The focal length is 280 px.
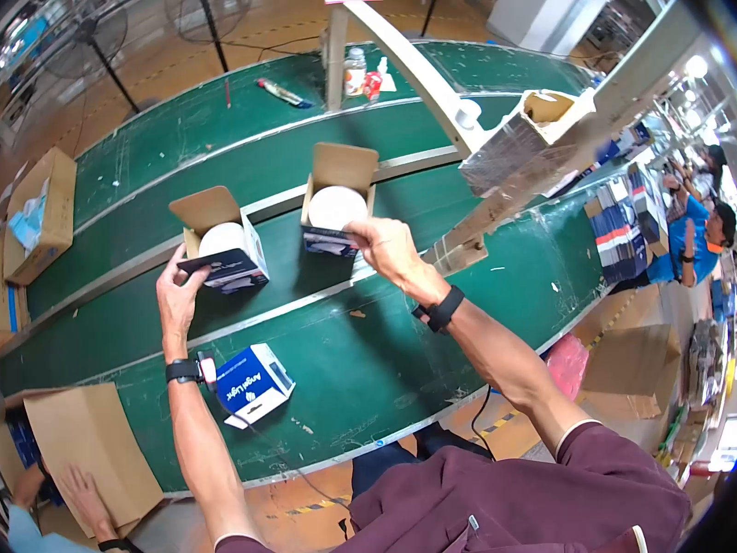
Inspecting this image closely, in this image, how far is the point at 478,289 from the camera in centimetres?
73.7

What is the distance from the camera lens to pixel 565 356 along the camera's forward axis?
1.005 metres

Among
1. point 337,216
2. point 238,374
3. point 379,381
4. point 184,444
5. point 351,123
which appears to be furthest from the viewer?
point 351,123

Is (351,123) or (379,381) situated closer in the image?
(379,381)

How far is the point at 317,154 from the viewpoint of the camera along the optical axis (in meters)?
0.466

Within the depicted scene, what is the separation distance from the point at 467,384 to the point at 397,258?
47.0 centimetres

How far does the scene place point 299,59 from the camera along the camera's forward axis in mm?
810

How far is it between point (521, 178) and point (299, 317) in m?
0.550

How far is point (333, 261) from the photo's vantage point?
0.676m

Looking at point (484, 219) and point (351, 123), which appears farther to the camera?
point (351, 123)

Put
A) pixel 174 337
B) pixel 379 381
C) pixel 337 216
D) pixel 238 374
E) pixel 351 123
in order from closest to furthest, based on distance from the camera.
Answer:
pixel 174 337
pixel 238 374
pixel 337 216
pixel 379 381
pixel 351 123

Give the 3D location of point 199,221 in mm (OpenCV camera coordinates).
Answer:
(-305, -101, 442)

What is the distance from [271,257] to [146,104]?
6.708ft

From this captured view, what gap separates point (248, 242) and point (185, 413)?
0.357 meters

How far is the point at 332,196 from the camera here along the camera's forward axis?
575mm

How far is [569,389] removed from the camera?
0.978 meters

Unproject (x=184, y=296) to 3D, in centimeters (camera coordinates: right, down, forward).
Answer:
(-28.6, 3.2, 37.4)

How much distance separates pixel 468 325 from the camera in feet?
1.207

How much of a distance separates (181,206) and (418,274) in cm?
40.9

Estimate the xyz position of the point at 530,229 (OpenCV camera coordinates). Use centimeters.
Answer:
(52.5, -14.7, 79.8)

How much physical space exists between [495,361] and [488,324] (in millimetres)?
52

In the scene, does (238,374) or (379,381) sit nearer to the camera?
(238,374)

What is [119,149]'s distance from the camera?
2.147 feet
